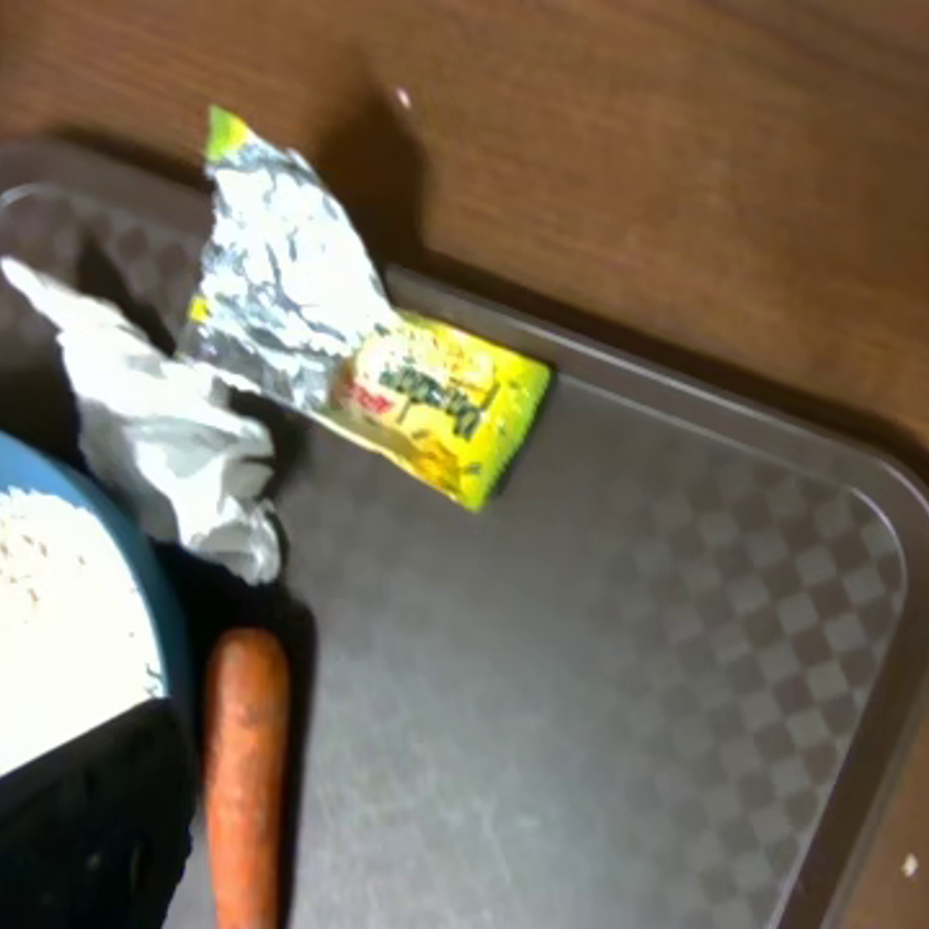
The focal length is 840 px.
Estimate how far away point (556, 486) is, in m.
0.300
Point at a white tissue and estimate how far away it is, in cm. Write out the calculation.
Location: (179, 452)
Edges: (0, 265), (280, 558)
Size in the image = sqrt((280 - 0)^2 + (558 - 265)^2) = 405 px
Real size ≈ 14.7 cm
Depth = focal length * real size / size in the image = 840 * 14.7 / 405 = 30.5 cm
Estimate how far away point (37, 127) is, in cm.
32.9
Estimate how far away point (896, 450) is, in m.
0.291
